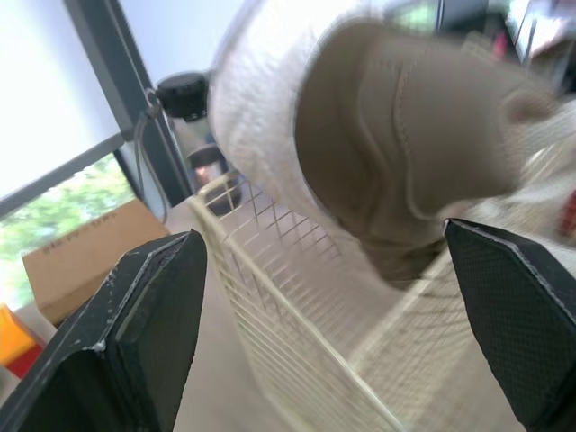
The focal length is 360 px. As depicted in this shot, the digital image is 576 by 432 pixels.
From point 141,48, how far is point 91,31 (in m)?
0.08

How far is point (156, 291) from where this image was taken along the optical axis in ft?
0.21

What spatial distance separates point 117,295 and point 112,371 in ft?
0.04

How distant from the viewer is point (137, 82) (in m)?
0.66

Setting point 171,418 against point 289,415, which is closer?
point 171,418

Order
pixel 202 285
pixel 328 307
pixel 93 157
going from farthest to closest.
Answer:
pixel 93 157 > pixel 328 307 > pixel 202 285

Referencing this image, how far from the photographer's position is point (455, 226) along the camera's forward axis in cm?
9.7

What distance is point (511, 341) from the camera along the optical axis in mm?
70

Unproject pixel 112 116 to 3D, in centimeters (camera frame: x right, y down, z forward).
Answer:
(-35.0, -19.5, 69.7)

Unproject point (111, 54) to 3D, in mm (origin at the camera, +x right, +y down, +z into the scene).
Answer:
(-318, -286, 624)

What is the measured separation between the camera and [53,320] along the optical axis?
1.117ft

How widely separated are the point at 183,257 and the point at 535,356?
7.3 centimetres

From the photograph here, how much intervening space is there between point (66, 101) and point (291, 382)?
2.117ft

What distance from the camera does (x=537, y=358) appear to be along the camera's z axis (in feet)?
0.21

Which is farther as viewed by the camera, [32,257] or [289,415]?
[32,257]

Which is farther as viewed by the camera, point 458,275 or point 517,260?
point 458,275

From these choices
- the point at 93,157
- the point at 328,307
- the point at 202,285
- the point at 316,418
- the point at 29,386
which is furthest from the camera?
the point at 93,157

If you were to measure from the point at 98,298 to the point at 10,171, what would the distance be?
721 millimetres

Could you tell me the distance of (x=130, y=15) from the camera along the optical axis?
0.61 meters

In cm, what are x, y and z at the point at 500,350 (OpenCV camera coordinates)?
(4.5, 2.9, 7.5)

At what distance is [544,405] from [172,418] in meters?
0.07

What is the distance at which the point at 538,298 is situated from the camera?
0.06 meters

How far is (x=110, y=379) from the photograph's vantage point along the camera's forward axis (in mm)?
56
